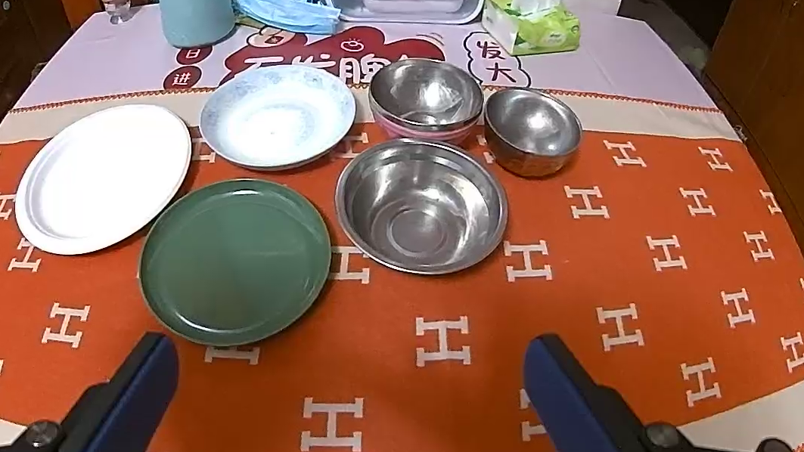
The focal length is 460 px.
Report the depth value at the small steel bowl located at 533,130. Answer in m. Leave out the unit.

0.481

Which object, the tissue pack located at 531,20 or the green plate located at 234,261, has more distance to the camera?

tissue pack

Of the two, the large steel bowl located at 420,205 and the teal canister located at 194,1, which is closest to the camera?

large steel bowl

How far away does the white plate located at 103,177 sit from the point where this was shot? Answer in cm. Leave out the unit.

48.2

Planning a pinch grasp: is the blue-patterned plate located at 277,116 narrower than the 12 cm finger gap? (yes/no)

No.

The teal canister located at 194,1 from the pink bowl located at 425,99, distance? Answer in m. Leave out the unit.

0.369

